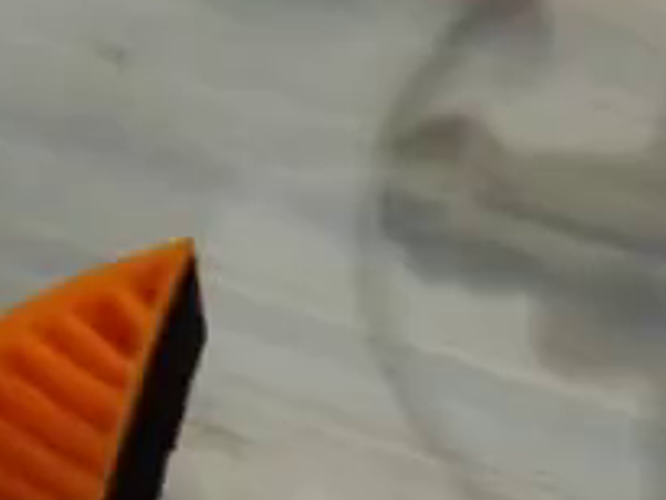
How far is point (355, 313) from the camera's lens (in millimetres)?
421

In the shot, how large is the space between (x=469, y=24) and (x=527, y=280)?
0.295 feet

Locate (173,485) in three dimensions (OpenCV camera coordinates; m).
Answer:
(-0.058, 0.087, 0.450)

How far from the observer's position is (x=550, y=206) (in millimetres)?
399

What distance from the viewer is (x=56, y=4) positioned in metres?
0.415

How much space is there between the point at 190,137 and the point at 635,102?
0.501 feet

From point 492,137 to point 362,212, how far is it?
0.171 ft

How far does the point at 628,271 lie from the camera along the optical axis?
39.9 cm

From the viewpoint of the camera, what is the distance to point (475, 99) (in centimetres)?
39.5

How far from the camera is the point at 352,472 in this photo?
1.429ft

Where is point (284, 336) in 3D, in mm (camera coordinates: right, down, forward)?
(-17, 31, 428)

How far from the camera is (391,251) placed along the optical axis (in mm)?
413

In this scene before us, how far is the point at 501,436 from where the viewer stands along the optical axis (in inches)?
16.59

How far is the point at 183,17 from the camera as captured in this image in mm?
408

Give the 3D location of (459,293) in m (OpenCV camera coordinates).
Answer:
(0.044, 0.015, 0.412)

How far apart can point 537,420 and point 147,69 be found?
18.3cm
